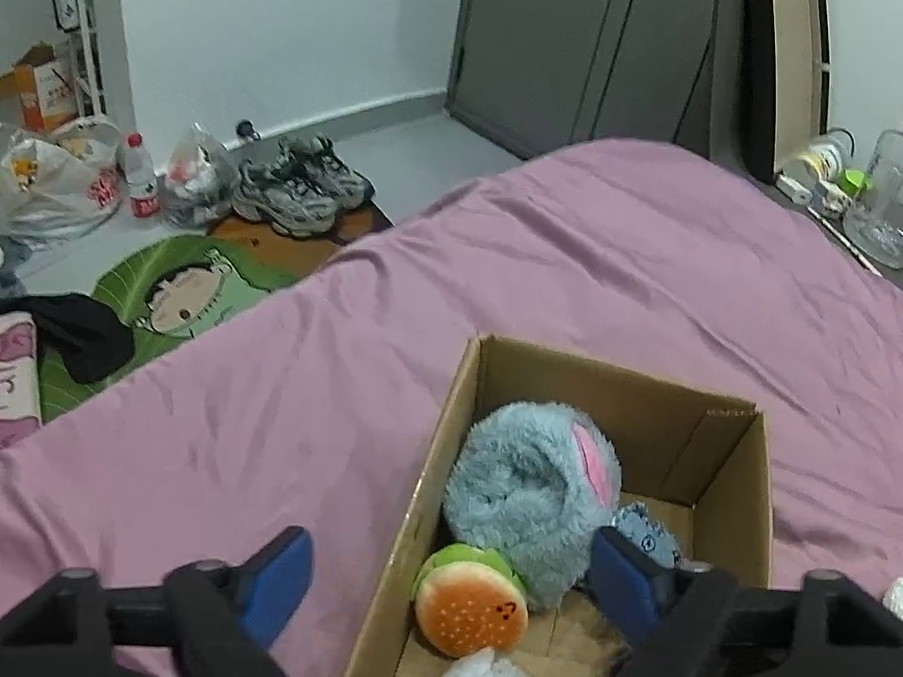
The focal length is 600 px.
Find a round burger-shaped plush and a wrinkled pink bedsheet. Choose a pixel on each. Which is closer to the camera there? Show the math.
Round burger-shaped plush: at (470, 600), depth ≈ 24.4 cm
Wrinkled pink bedsheet: at (631, 255), depth ≈ 48.7 cm
Compare the depths: 24.4 < 48.7
Answer: round burger-shaped plush
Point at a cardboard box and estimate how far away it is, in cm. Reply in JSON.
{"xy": [40, 76], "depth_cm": 111.6}
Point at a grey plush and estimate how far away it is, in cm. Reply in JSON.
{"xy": [519, 495], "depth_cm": 26.4}
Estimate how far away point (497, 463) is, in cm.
27.3
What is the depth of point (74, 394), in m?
0.810
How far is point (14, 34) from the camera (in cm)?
137.5
